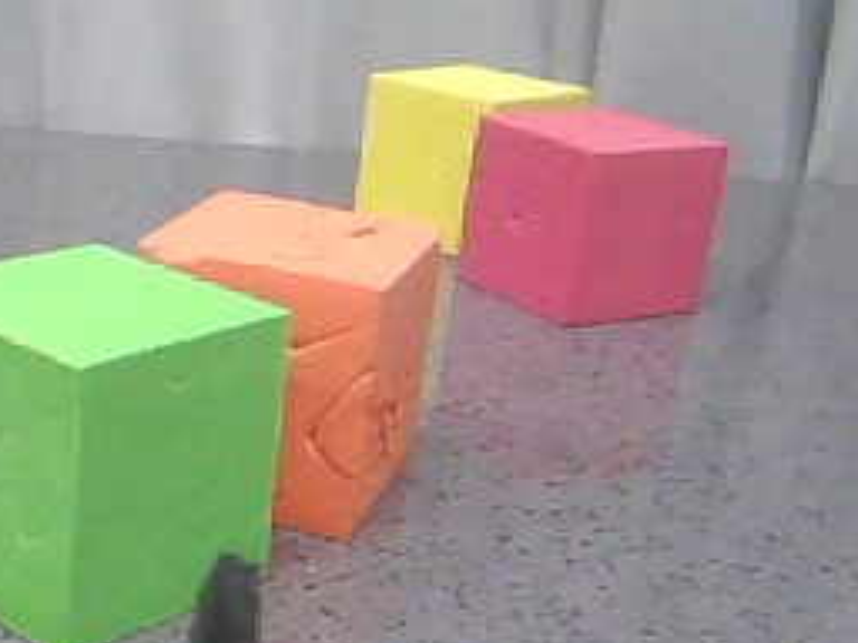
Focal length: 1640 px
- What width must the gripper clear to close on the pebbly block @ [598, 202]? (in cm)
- 8.3 cm
